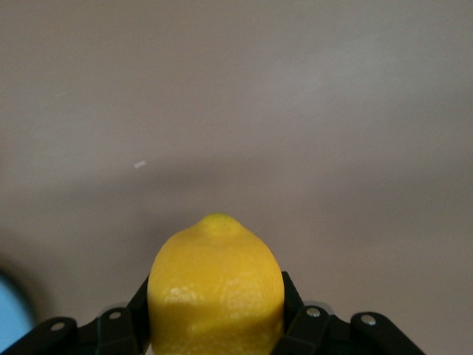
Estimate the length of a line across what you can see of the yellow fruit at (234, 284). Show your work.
Real size ≈ 5.7 cm
Opposite edges: (148, 284), (282, 284)
Apparent size = 282 - 148 = 134 px
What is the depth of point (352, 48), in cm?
27.8
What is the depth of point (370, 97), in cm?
28.5
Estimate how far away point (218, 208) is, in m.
0.31
